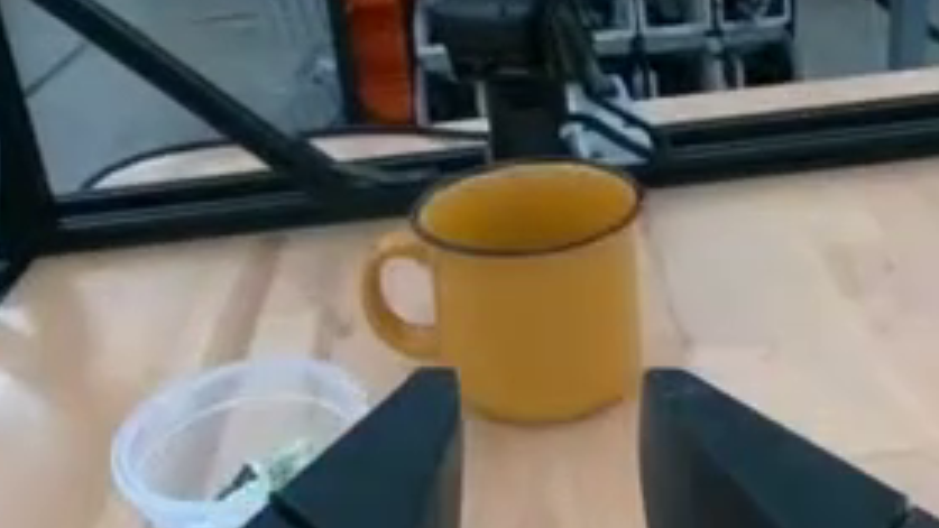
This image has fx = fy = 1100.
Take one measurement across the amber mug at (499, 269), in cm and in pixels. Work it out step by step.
Physical size ≈ 12.9 cm
Endpoints: (499, 166), (499, 418)
Size in pixels = 418 − 166 = 252 px
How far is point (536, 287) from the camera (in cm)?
47.6
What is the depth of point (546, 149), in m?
0.732
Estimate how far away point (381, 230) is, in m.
0.745
